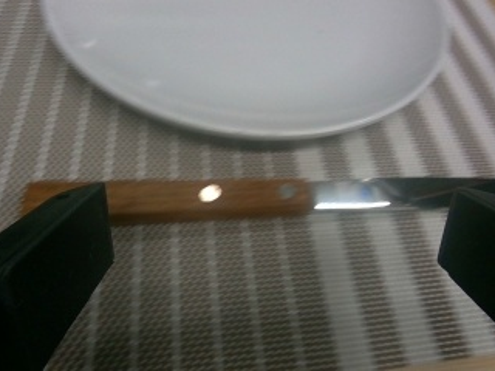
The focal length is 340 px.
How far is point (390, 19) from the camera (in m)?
0.18
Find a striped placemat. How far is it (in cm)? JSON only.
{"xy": [320, 291], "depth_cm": 11.6}
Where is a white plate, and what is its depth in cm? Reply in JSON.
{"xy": [249, 68], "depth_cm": 16.3}
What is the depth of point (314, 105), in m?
0.15
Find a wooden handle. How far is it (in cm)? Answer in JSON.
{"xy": [147, 201], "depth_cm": 11.4}
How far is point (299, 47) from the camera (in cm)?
17.4
